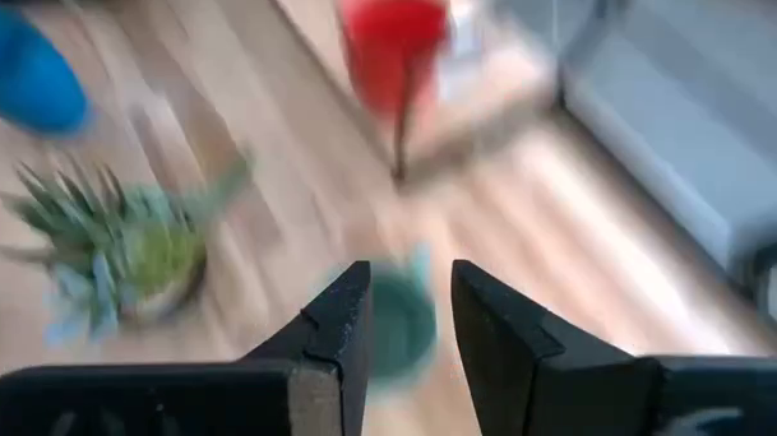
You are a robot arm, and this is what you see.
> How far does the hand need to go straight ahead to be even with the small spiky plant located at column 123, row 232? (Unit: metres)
0.189 metres forward.
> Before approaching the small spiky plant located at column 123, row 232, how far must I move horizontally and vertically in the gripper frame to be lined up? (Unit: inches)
Move the gripper 8.0 inches left and 2.8 inches down.
